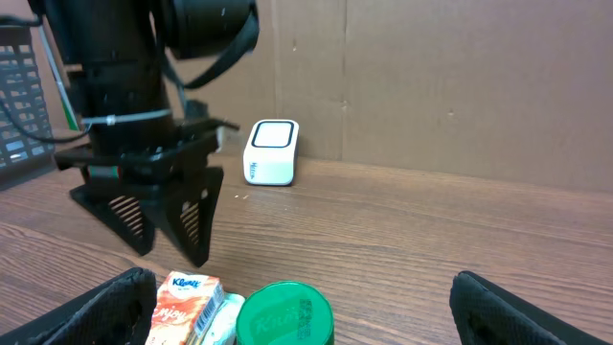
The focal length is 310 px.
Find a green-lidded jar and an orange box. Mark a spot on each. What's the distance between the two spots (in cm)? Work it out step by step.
Green-lidded jar: pixel (285, 317), depth ≈ 20.6 cm
Orange box: pixel (190, 292), depth ≈ 26.7 cm
Gap across the image ≈ 8.7 cm
Depth gap = 26.7 − 20.6 = 6.1 cm
Distance = √(gap across the image² + depth gap²) = √(8.7² + 6.1²) = 10.6 cm
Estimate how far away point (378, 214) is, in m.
0.468
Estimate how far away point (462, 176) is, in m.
0.572
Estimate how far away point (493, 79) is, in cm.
49.6
